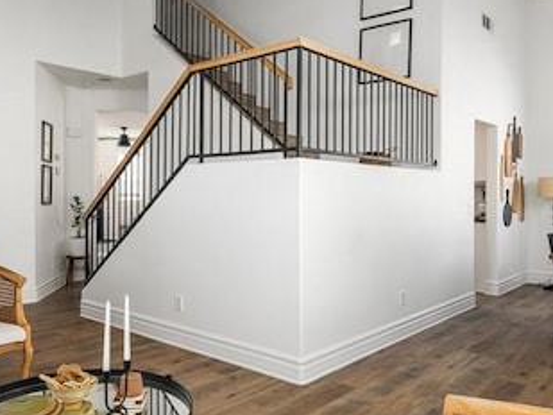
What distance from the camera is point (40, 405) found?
2052 millimetres

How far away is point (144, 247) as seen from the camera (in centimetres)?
469

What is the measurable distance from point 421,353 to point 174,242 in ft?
7.31

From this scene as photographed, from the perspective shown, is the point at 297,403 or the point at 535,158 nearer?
the point at 297,403

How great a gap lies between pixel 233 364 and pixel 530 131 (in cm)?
584

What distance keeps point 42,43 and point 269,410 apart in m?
5.32

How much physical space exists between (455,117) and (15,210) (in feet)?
16.7

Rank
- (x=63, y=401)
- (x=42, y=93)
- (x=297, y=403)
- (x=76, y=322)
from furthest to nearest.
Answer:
(x=42, y=93) → (x=76, y=322) → (x=297, y=403) → (x=63, y=401)

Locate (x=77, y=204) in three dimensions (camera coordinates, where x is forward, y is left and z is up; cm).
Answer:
(789, 304, 5)

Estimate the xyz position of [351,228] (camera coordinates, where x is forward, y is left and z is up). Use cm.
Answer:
(401, -57, -16)

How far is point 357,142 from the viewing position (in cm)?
563

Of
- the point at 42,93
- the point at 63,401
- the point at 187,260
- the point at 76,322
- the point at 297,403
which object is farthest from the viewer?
the point at 42,93

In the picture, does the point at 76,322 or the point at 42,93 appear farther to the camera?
the point at 42,93

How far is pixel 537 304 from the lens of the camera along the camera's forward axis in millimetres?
6054

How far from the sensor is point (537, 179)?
24.0 ft

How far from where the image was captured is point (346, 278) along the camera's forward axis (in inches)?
157

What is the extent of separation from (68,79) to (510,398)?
661 centimetres

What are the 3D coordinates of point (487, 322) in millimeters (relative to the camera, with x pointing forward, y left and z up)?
(5243, -2097, -1146)

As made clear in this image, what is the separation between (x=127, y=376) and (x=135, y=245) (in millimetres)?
2634

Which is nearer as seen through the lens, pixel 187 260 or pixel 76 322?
pixel 187 260

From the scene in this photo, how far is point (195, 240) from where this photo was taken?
4.22 m

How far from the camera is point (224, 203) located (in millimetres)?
3993

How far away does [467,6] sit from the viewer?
5.71 meters
